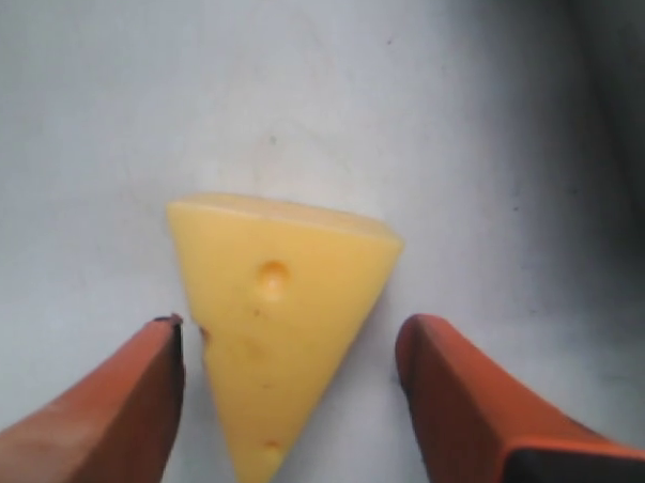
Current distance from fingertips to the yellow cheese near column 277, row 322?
Roughly 0.5 inches.
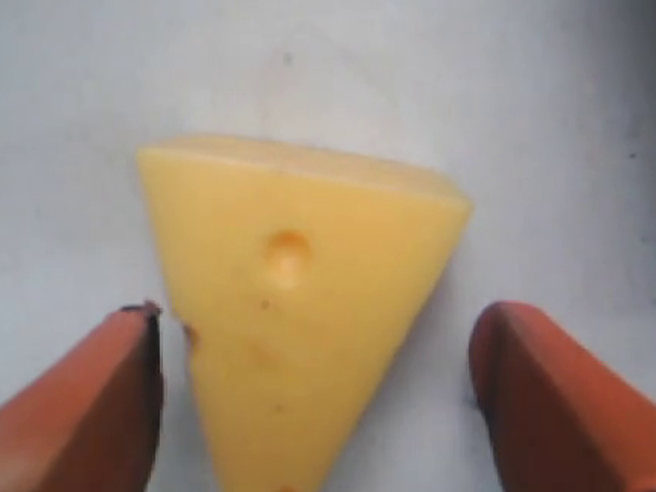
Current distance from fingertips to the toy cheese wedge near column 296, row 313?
Roughly 0.5 inches.
